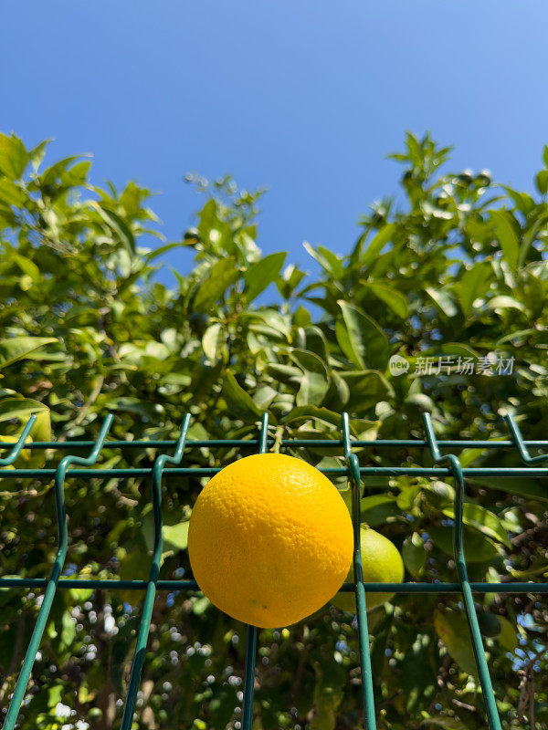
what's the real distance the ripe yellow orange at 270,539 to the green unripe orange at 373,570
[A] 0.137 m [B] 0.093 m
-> [B]
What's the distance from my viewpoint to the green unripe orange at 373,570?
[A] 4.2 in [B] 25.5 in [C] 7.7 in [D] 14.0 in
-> [D]
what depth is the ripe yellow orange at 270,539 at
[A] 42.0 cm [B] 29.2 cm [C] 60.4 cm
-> [B]
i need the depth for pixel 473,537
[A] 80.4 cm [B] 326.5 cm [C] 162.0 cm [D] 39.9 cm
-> [D]
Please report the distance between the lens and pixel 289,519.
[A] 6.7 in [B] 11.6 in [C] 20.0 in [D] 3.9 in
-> [B]
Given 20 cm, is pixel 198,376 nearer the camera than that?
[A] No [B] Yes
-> [A]
